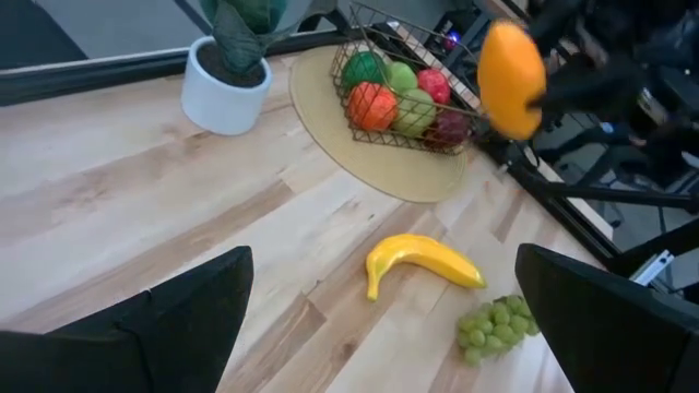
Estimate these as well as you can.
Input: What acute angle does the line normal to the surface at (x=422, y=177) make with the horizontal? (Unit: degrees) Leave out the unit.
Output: 90
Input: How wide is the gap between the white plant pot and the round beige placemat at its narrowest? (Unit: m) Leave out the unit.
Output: 0.095
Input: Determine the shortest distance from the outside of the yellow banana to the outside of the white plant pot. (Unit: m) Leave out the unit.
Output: 0.215
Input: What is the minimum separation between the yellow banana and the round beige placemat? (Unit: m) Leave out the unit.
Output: 0.095
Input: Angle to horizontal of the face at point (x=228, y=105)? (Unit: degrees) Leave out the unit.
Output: 89
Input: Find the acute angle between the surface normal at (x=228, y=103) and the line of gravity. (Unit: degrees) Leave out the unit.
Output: 88
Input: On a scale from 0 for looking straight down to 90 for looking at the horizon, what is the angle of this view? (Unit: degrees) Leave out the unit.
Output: 46
